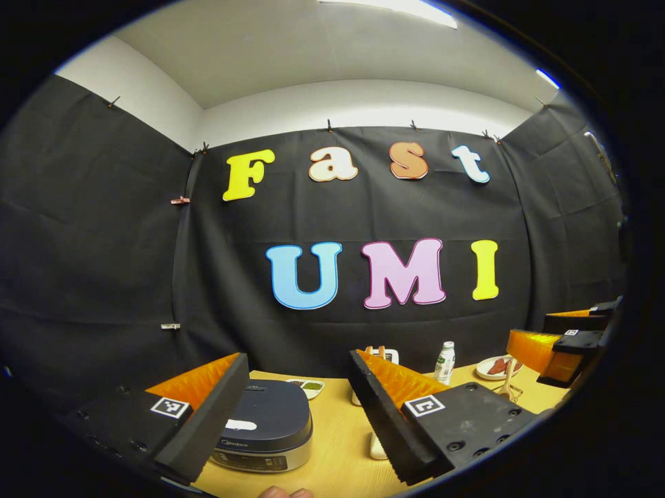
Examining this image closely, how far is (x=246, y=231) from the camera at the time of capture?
3.297ft

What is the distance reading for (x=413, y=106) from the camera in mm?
1197

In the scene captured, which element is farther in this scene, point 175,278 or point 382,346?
point 175,278

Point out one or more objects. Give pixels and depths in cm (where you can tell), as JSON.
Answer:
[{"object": "white button", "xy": [240, 424]}, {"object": "small white bottle", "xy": [445, 362], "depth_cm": 57.5}]

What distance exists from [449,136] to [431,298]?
3.293 feet

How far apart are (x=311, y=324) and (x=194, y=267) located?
2.221 feet

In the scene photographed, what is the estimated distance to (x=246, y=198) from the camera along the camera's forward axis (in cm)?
104.8

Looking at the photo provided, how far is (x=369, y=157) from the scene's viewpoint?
104.2cm

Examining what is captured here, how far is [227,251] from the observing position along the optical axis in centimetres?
99.6

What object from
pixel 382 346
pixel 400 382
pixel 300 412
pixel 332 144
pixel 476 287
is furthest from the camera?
pixel 332 144

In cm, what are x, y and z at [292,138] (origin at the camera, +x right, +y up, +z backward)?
(-20.5, 72.7, -111.7)

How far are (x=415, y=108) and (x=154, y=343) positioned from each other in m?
2.217

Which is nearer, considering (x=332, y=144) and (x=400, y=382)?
(x=400, y=382)

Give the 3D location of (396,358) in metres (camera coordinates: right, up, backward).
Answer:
(0.226, -0.404, -0.626)

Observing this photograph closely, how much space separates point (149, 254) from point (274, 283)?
63.1cm

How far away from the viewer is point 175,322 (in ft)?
2.767

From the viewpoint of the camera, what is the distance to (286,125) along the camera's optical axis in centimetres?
133.6

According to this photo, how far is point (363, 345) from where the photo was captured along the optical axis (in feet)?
2.814
